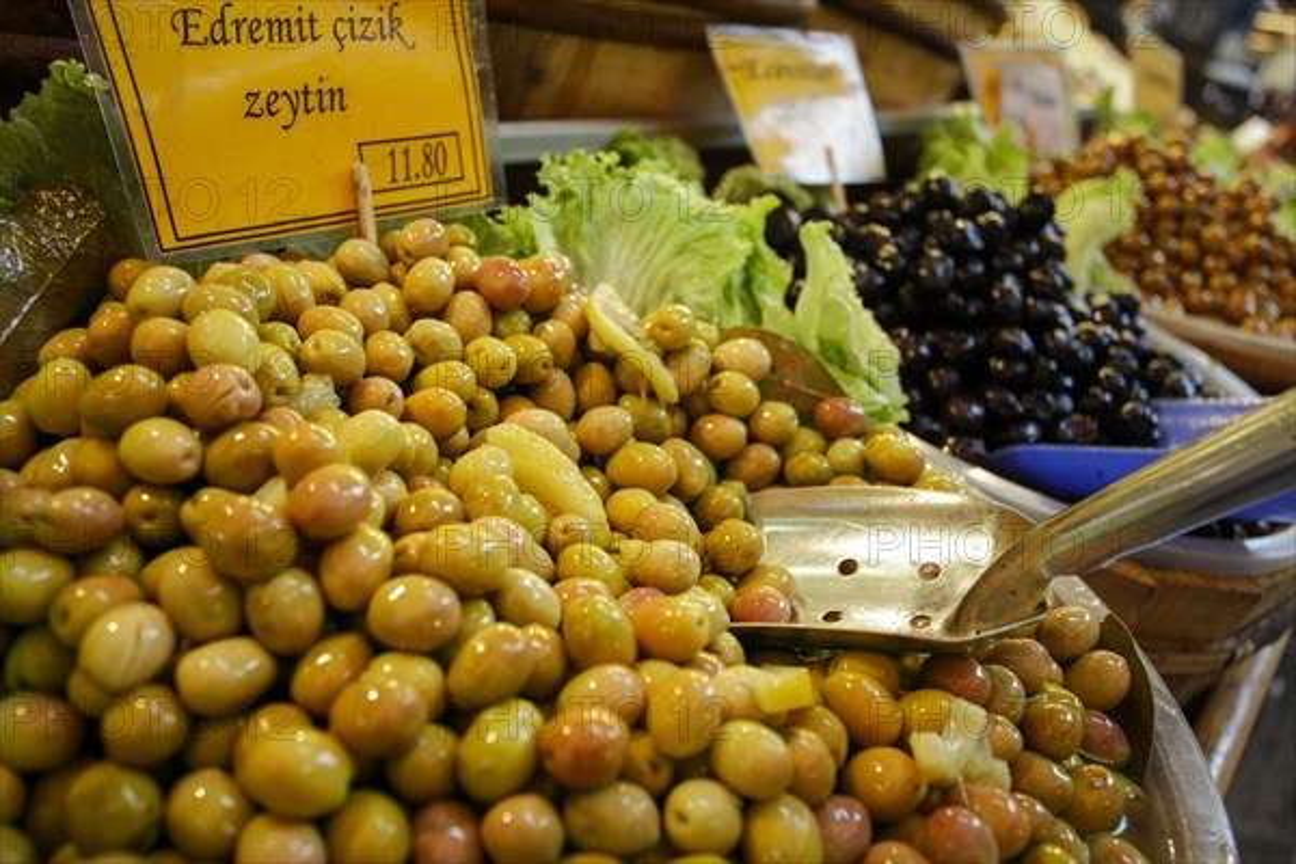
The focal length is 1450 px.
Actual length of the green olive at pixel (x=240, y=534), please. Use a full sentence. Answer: At full length, the green olive at pixel (x=240, y=534) measures close to 2.7 cm.
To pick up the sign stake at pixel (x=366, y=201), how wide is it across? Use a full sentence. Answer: The width across the sign stake at pixel (x=366, y=201) works out to 0.5 cm.
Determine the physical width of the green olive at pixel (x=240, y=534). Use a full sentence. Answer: From the image, the width of the green olive at pixel (x=240, y=534) is estimated at 1.8 cm.
